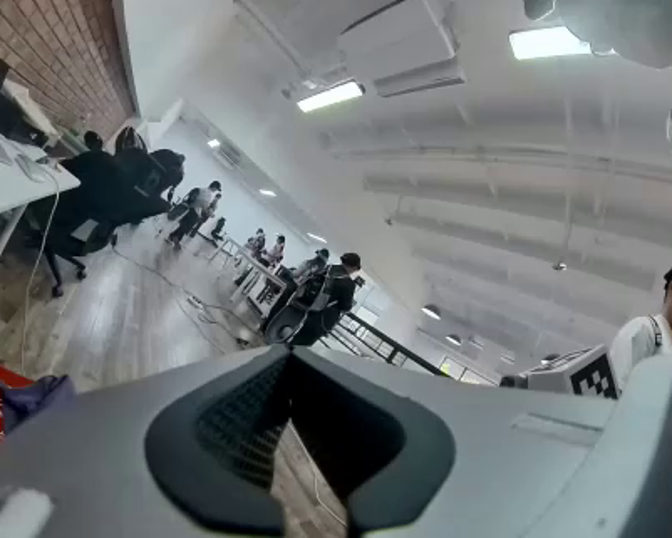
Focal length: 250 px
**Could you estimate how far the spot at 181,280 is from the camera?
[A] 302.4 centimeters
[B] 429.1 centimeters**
A

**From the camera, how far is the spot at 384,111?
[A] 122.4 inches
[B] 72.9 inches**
A

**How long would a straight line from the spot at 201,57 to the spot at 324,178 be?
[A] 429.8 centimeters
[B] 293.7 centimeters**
B

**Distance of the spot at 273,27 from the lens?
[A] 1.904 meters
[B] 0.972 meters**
A

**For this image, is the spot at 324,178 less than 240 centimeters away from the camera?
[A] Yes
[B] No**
B

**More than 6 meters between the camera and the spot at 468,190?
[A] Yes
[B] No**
B

